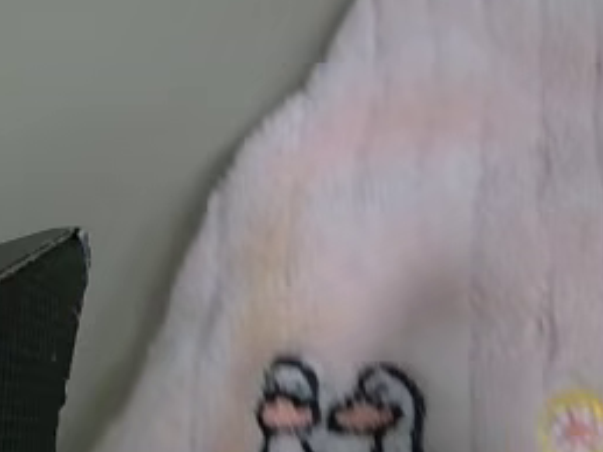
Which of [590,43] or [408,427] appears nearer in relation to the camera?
[408,427]

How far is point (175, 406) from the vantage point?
0.515ft

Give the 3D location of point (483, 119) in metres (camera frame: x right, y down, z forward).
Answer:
(0.037, -0.022, 0.186)

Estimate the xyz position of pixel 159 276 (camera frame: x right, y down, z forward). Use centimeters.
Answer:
(-2.7, 0.9, 17.5)

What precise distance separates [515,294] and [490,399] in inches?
0.79

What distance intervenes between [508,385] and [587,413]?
14 mm

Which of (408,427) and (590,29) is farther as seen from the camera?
(590,29)

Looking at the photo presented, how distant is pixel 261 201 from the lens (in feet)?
0.580

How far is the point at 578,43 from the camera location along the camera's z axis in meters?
0.203

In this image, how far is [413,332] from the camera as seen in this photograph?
160 mm

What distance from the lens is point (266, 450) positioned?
153 millimetres

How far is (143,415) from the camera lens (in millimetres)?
156

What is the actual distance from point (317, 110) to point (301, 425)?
0.066 m

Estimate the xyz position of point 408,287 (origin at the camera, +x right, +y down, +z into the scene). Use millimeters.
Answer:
(19, 11, 164)

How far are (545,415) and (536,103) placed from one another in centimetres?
6.7

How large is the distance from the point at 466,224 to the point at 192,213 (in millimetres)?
54

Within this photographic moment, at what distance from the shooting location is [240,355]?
0.526 feet

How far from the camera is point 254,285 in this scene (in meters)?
0.166

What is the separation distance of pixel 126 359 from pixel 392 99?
0.074 m

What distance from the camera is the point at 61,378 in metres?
0.100
